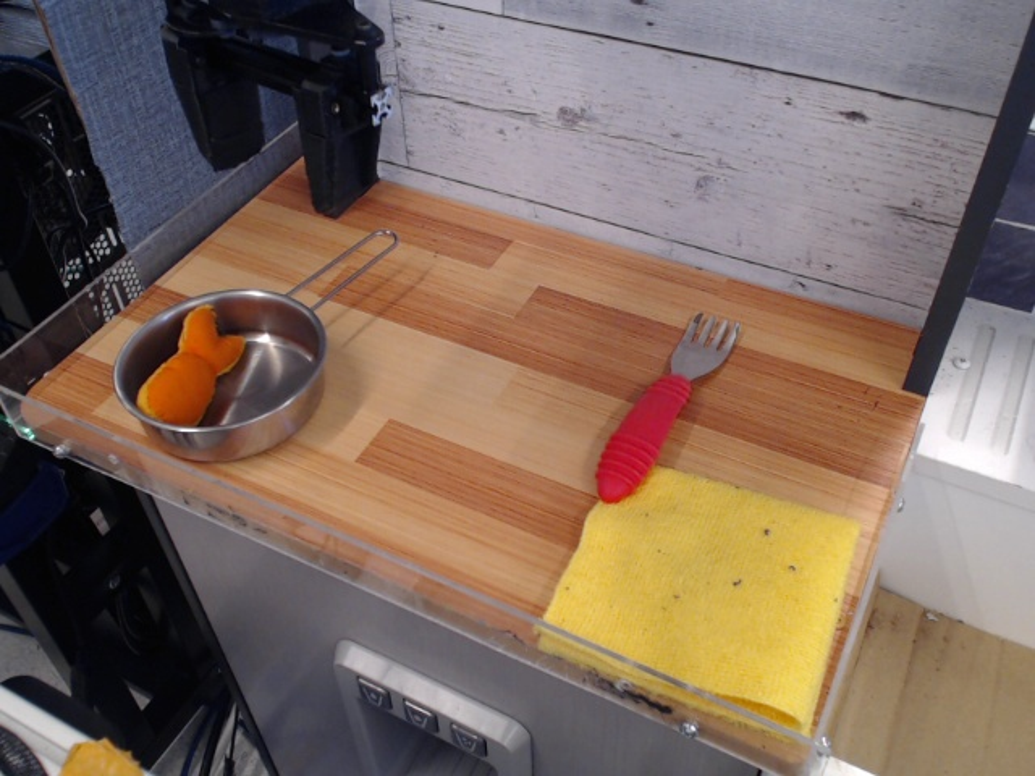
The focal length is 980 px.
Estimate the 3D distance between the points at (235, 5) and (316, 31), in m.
0.032
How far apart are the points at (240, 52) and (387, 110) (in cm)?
6.1
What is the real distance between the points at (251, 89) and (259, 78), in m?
0.034
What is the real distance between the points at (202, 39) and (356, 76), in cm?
7.2
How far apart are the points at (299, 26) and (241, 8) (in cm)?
2.2
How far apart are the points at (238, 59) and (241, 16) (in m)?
0.026
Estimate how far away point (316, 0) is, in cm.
32.7
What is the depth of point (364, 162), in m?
0.353
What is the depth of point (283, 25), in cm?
31.2
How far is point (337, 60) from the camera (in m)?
0.317
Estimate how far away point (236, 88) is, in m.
0.367
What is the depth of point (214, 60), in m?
0.349
